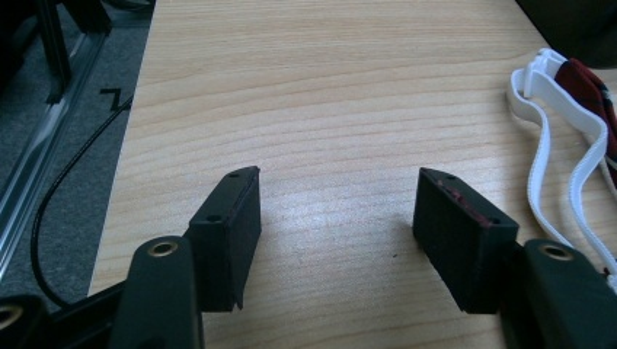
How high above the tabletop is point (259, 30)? 0.0 cm
